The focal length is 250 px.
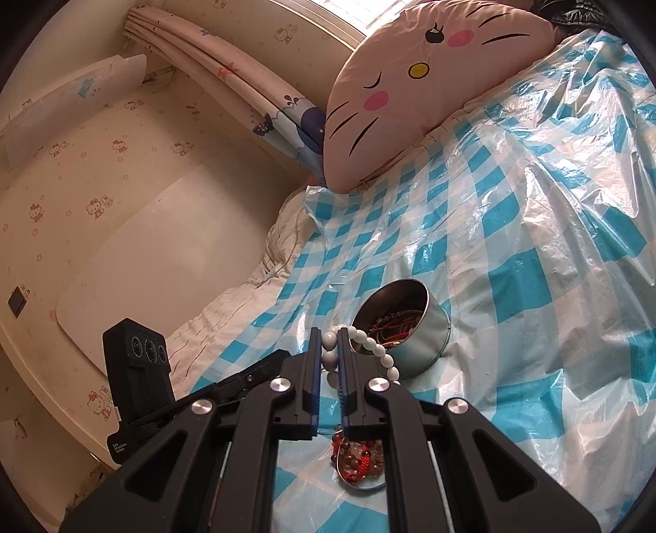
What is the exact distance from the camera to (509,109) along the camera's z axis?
14.83 inches

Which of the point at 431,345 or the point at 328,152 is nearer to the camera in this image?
the point at 431,345

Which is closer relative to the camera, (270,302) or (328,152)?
(270,302)

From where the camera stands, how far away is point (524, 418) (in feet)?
0.34

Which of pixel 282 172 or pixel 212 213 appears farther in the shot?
pixel 282 172

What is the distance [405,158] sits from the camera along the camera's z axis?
2.547 ft

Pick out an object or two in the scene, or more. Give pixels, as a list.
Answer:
- white bead bracelet (370, 345)

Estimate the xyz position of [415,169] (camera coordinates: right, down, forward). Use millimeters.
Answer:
(255, -312, 670)

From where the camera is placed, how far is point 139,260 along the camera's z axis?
0.74 metres

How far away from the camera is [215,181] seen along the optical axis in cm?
105.6

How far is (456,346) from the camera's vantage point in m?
0.21

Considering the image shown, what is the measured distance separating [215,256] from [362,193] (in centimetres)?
61.9

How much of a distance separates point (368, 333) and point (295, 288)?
0.38m

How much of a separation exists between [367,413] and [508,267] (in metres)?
0.20

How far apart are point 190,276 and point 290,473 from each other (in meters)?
0.84

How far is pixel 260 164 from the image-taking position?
126.8 cm

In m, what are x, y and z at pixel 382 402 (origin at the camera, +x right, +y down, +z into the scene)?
(0.017, 0.041, 0.072)

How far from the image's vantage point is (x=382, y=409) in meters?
0.07
